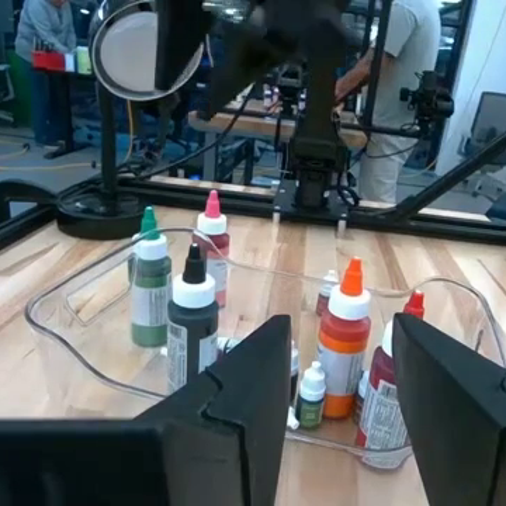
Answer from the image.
Query: Is a right pan the correct fix for the green bottle @ (152, 266) being off-centre?
Result: no
Query: Suppose the image were accidentally flipped left-to-right. On which side of centre would the green bottle @ (152, 266) then be, left or right?
Result: right
